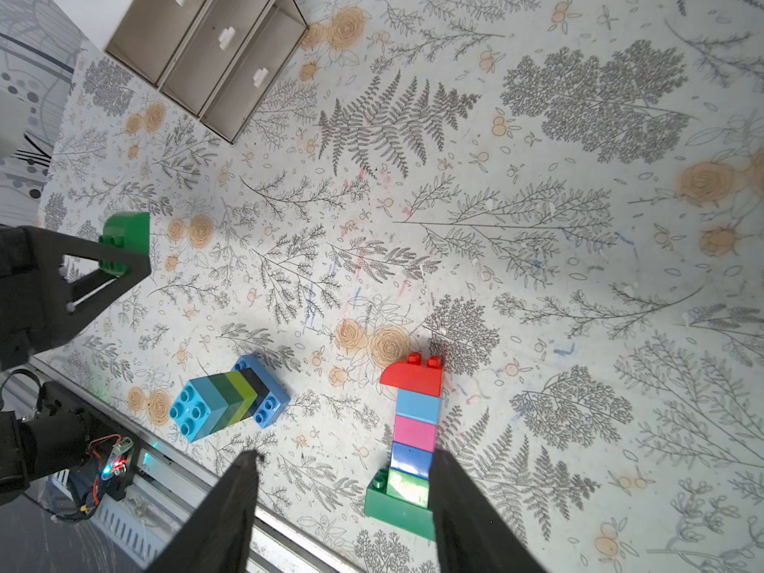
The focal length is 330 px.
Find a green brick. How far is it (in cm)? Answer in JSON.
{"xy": [388, 509], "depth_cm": 25.2}
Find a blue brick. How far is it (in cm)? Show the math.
Pixel: (417, 407)
Endpoints: (397, 401), (439, 411)
Apparent span = √((439 − 397)² + (411 − 401)²) = 43 px
Physical span ≈ 3.2 cm
Depth = focal length × physical span ÷ apparent span = 330 × 3.2 ÷ 43 = 24.6 cm
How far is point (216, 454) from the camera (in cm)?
35.3
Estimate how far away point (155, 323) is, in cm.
40.5
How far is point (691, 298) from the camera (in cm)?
22.3
